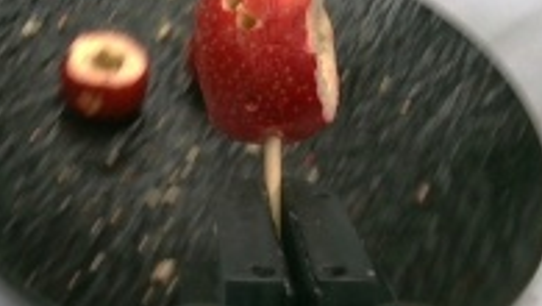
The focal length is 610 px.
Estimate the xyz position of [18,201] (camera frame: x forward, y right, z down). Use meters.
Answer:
(0.164, -0.072, 0.014)

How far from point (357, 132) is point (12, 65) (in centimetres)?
12.4

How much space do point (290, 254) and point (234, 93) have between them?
0.081ft

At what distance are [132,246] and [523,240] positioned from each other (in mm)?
118

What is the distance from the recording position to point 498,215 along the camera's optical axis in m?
0.198

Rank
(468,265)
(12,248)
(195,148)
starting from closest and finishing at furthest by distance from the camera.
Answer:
(12,248) < (468,265) < (195,148)

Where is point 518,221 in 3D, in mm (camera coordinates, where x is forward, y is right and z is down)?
(195, 77, 22)

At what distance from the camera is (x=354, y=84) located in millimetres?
244

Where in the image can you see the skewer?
(268, 159)

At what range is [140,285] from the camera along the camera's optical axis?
0.512ft

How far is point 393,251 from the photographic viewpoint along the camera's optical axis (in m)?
0.187

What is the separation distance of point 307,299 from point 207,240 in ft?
0.338

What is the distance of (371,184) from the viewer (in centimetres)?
20.8

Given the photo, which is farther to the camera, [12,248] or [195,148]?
[195,148]

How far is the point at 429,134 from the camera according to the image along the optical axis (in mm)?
227

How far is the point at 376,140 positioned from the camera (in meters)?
0.224

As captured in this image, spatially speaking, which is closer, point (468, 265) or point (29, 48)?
point (468, 265)

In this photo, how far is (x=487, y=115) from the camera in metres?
0.232
